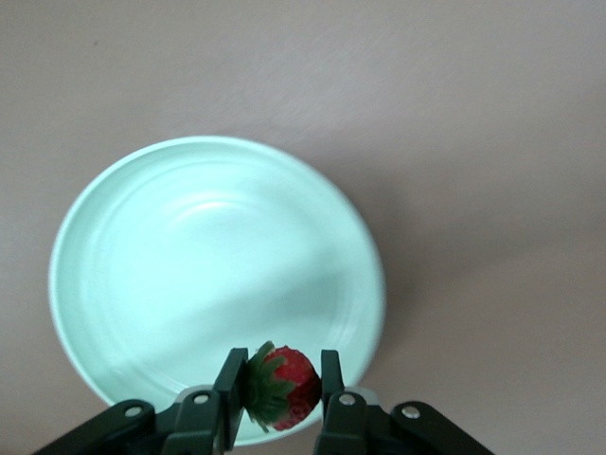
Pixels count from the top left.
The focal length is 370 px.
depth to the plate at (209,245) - 229 mm.
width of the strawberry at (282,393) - 30 mm.
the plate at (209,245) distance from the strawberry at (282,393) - 121 mm.
